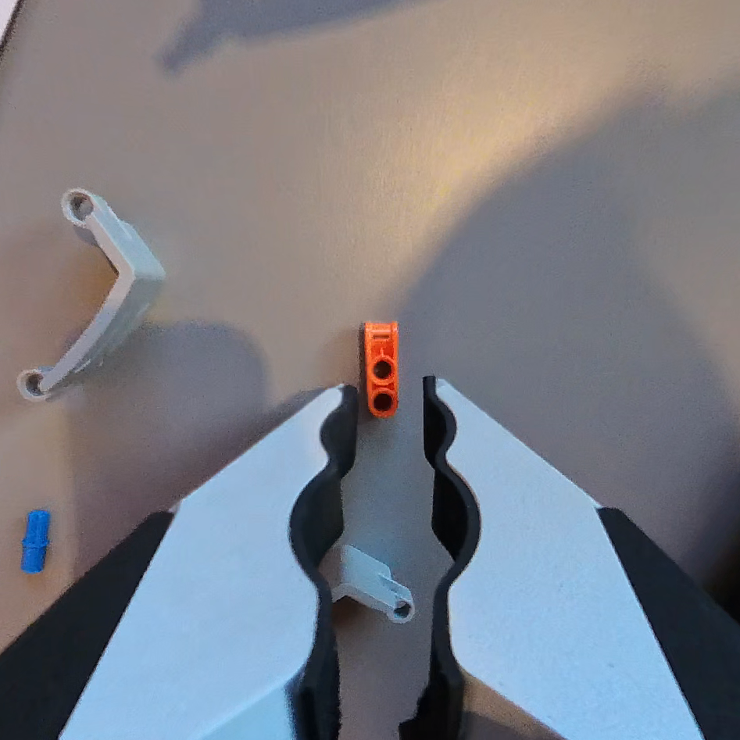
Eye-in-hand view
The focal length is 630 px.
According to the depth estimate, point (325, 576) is 15.6 cm from the camera.
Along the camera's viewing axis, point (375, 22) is 15.4 cm out.
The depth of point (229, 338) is 16.1 cm.
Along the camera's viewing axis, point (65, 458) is 16.2 cm out.
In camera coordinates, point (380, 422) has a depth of 16.4 cm.
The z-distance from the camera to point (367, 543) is 16.8 cm.
